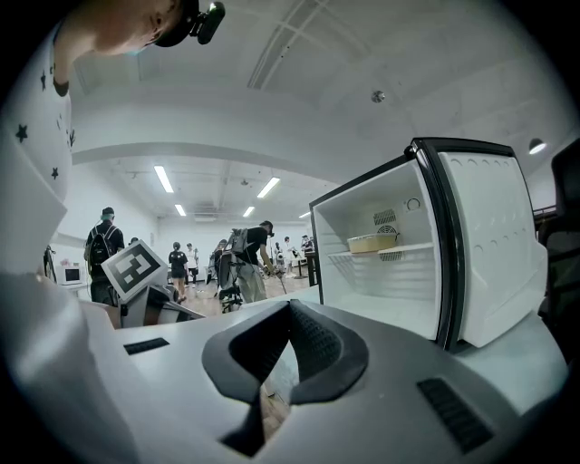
<question>depth of the container at (x=372, y=242)
a. 0.19 metres
b. 0.35 metres
c. 0.63 metres
d. 0.11 metres</question>
<answer>b.</answer>
<question>hey which is further back, point (x=307, y=106) or point (x=410, y=275)
a. point (x=410, y=275)
b. point (x=307, y=106)</question>
<answer>b.</answer>
<question>Which is nearer to the camera, would you say: point (x=282, y=205) or point (x=293, y=149)?
a. point (x=293, y=149)
b. point (x=282, y=205)</question>
<answer>a.</answer>
<question>What's the depth to point (x=297, y=243)?
a. 4.91 metres
b. 8.23 metres
c. 2.93 metres
d. 13.80 metres</question>
<answer>a.</answer>
<question>Judging by depth only, is point (x=294, y=219) nearer to the viewer than point (x=168, y=184)?
a. Yes
b. No</question>
<answer>b.</answer>
<question>Estimate the distance that separates point (x=168, y=184) and the container at (x=372, y=242).
a. 0.48 metres
b. 1.87 metres
c. 0.95 metres
d. 3.67 metres</question>
<answer>d.</answer>
<question>How far apart, point to point, are point (x=294, y=219) and point (x=307, y=106)?
a. 5.83 metres
b. 9.31 metres
c. 3.65 metres</question>
<answer>c.</answer>
<question>Distance between point (x=282, y=205) and point (x=293, y=149) please
a. 4.68 metres
b. 3.17 metres</question>
<answer>b.</answer>
